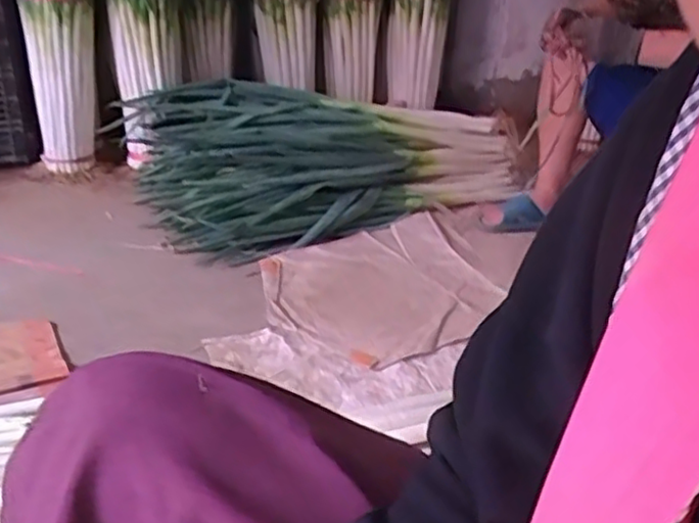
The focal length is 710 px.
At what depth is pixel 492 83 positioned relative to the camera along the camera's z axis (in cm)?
248.2

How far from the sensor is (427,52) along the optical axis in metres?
2.277

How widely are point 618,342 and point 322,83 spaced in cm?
212.7

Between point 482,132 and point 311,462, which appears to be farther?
point 482,132

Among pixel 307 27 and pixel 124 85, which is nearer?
pixel 124 85

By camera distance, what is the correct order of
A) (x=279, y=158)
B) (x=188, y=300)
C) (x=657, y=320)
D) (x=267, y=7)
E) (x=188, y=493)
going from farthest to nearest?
(x=267, y=7), (x=279, y=158), (x=188, y=300), (x=188, y=493), (x=657, y=320)

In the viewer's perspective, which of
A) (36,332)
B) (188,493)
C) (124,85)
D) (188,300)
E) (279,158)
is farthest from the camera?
(124,85)

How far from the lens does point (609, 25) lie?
1.355 m

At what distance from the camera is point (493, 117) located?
2059 millimetres

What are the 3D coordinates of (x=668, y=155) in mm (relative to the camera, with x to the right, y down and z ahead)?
(109, -36, 243)

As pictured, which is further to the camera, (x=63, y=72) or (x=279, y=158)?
(x=279, y=158)

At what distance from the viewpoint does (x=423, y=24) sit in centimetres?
224.5

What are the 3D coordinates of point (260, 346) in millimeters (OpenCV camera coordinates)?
(-155, 148, 1231)

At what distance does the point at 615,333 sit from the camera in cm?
24.9

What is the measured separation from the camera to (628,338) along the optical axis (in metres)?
0.244

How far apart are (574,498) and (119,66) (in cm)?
163.8

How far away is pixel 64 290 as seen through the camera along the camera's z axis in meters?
1.337

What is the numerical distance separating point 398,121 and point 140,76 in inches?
26.76

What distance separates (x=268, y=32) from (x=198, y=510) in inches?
75.21

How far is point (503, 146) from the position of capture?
6.714 feet

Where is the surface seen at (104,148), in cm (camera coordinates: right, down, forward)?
(-59.7, -27.5, 173.3)

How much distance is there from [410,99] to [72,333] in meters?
1.359

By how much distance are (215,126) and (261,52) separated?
2.099 ft
